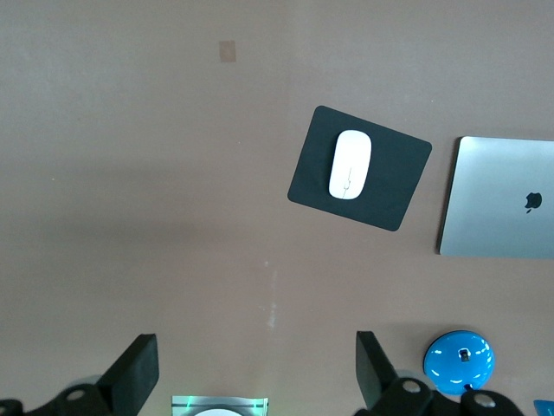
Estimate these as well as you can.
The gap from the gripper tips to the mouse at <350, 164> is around 16.4 in.
